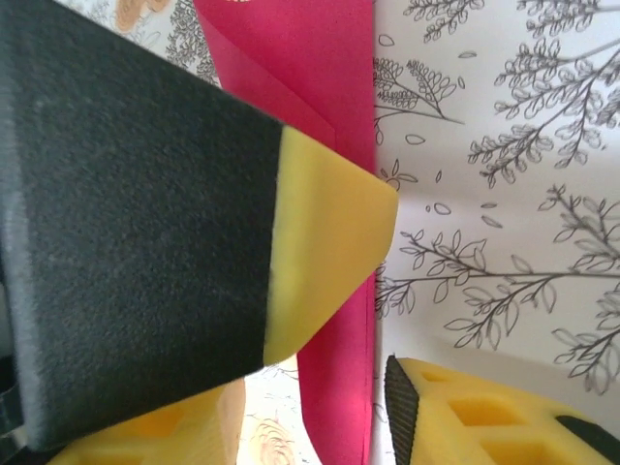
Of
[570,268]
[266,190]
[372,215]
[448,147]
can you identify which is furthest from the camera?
[448,147]

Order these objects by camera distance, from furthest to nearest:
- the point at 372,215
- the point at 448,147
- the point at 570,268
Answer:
1. the point at 448,147
2. the point at 570,268
3. the point at 372,215

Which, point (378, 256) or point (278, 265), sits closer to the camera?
point (278, 265)

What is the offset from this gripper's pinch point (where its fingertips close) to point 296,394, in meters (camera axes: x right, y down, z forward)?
(-0.007, 0.024, 0.045)

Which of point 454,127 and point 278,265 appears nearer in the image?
point 278,265

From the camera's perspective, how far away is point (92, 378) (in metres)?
0.05

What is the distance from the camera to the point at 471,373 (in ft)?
0.33

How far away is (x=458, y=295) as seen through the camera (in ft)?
0.34

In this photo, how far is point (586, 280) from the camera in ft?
0.29

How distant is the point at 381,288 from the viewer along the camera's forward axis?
120 mm

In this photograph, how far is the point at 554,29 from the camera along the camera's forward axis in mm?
95

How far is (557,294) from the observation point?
0.298 ft

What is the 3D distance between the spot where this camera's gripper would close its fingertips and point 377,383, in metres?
0.03

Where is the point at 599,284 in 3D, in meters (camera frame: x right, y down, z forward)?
(0.066, 0.012, 0.086)

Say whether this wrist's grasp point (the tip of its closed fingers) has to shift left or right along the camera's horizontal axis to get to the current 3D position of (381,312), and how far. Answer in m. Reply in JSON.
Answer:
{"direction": "right", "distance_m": 0.020}

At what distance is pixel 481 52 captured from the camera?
0.348ft

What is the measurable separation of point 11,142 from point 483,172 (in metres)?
0.10

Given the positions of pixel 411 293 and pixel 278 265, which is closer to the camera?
pixel 278 265

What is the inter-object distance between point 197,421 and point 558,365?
8.3 cm

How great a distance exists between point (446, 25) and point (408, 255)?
70mm

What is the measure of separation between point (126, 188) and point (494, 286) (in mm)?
91

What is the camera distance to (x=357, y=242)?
67 millimetres

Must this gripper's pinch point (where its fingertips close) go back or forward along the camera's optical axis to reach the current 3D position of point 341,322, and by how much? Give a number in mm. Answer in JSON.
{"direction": "forward", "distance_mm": 32}

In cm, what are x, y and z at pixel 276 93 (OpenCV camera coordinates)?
(-1.4, -5.3, 14.3)

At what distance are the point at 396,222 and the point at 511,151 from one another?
0.04m

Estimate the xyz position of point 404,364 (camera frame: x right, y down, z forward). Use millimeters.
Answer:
(20, 30, 84)

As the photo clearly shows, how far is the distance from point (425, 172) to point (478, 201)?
18mm
